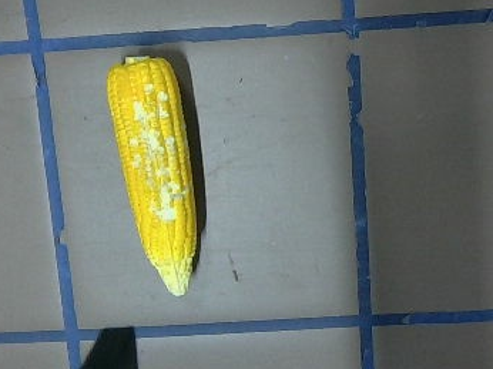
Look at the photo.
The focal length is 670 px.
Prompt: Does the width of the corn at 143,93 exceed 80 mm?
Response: no

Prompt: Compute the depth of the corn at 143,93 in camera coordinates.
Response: About 45.8 cm.

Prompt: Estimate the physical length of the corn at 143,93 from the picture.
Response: around 18.2 cm

